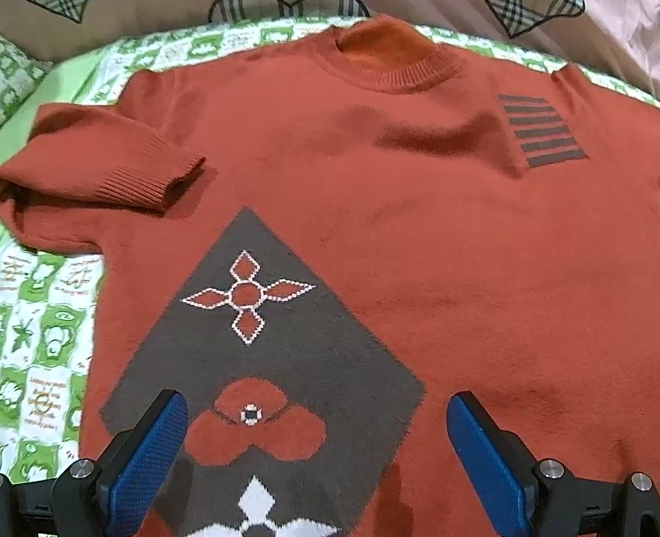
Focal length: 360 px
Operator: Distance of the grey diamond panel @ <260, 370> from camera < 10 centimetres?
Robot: no
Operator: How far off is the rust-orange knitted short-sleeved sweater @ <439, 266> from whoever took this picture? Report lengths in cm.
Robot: Around 22.5 centimetres.
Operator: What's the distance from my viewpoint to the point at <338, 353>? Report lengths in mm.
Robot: 194 millimetres or so.
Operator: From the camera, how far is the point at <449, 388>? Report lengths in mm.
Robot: Close to 183 millimetres.
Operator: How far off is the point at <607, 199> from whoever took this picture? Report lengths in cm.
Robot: Maybe 25.4 centimetres.
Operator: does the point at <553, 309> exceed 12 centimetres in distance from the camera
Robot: yes
